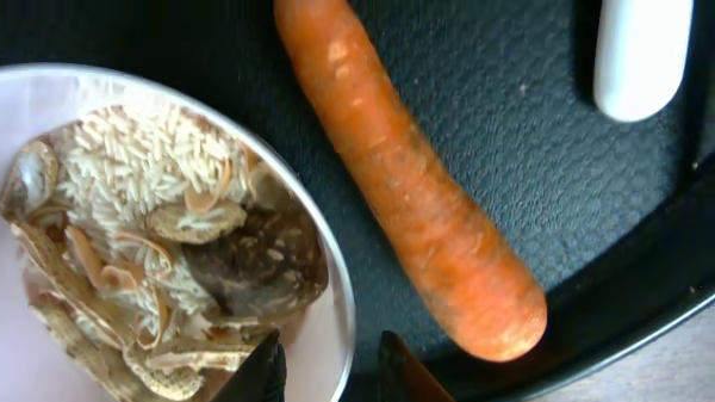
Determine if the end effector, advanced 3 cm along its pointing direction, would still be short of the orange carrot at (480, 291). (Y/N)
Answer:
N
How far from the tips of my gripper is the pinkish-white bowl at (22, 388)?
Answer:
10 cm
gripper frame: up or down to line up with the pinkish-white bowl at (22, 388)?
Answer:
down
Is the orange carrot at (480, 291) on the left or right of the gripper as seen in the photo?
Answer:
right
